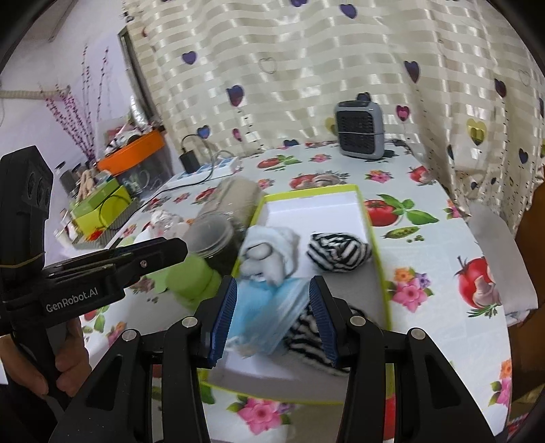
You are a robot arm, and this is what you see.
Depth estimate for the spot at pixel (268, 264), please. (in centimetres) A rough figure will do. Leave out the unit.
20
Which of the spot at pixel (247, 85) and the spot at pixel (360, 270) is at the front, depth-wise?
spot at pixel (360, 270)
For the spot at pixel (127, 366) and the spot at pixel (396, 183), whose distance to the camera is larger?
spot at pixel (396, 183)
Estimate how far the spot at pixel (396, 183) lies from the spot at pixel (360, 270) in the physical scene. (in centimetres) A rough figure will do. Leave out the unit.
21
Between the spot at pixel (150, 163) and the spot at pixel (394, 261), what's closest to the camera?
spot at pixel (394, 261)
